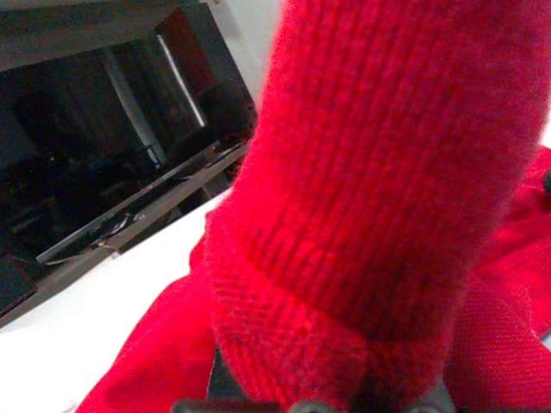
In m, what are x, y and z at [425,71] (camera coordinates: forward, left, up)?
(0.076, -0.032, 0.030)

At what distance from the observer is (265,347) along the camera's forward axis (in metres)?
0.082

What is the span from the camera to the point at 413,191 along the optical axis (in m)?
0.073

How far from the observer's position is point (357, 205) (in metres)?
0.075

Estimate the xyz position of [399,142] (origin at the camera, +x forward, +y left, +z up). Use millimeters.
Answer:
(71, -24, 13)

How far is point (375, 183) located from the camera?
73mm

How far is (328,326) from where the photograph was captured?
3.07 inches

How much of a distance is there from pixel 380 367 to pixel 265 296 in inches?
1.20

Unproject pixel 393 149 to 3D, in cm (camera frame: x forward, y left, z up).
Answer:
(7.1, -2.3, 1.2)

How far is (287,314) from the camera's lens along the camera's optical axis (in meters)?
0.080

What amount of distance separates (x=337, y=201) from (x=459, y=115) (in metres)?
0.033

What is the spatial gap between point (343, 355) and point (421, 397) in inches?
0.82

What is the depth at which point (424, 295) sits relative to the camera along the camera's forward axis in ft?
0.267

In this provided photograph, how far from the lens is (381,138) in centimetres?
7.1

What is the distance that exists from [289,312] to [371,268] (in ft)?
0.069

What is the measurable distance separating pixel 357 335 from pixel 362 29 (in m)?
0.068

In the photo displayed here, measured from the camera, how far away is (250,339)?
85mm

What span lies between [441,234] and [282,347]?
0.145 feet
